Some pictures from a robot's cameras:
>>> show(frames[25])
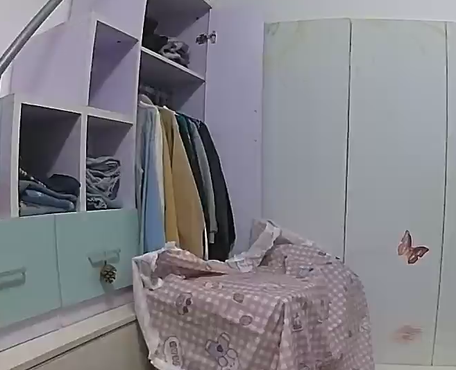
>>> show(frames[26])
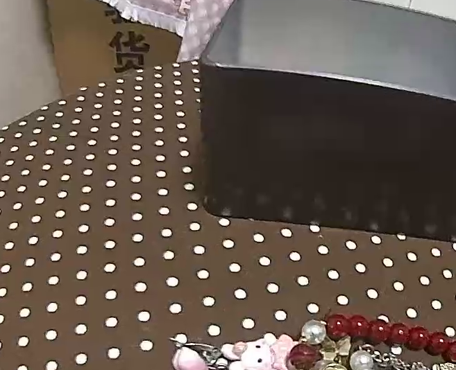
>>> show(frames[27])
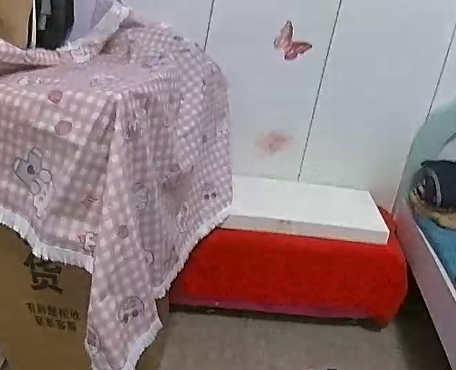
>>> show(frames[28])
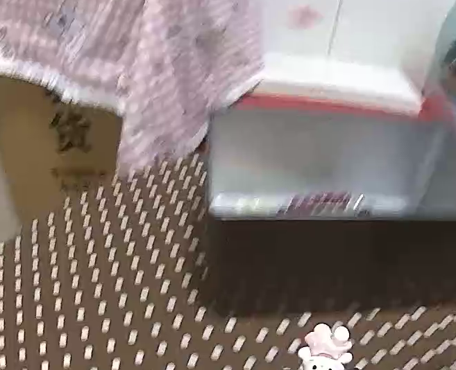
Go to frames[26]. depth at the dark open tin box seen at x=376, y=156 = 0.15 m
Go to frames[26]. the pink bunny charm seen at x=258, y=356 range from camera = 0.12 m
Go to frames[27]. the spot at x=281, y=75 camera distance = 1.42 m
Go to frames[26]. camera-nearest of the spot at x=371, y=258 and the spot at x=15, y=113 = the spot at x=371, y=258
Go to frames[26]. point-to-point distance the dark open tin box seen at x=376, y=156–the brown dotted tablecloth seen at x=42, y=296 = 0.13 m
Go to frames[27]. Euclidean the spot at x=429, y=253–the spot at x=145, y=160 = 0.88 m
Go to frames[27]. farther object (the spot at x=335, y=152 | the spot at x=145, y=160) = the spot at x=335, y=152
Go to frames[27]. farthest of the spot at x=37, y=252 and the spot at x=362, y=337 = the spot at x=362, y=337
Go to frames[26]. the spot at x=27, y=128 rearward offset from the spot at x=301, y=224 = 0.06 m
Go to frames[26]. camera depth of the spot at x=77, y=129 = 0.23 m
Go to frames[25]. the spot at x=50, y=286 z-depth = 1.02 m
